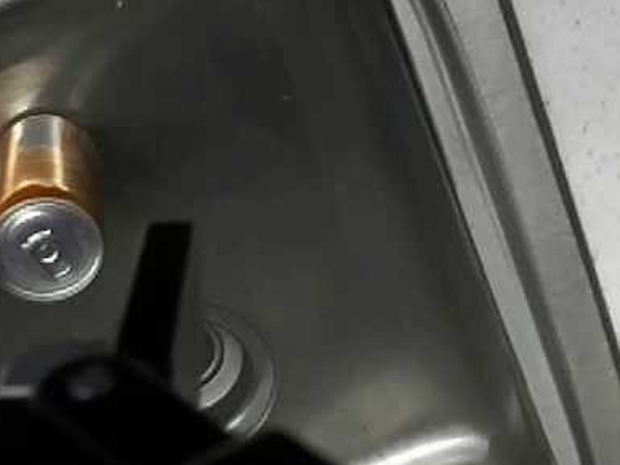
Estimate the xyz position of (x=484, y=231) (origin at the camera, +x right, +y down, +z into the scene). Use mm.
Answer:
(82, -1, 555)

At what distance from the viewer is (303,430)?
2.467 feet

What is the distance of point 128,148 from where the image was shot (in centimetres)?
64.2

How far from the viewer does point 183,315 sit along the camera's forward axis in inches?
5.40

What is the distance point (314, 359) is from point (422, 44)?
0.905 feet

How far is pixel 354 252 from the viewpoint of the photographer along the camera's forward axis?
2.283ft

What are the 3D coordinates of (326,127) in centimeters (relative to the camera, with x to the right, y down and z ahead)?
(0.9, -5.9, 65.6)

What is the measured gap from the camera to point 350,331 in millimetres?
722

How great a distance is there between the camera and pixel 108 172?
646 millimetres

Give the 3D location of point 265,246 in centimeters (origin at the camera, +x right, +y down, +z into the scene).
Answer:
(-2.6, 0.7, 68.5)

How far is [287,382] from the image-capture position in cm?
73.3

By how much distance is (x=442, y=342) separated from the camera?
0.723m

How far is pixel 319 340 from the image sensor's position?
72.1 centimetres

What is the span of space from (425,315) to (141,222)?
7.09 inches
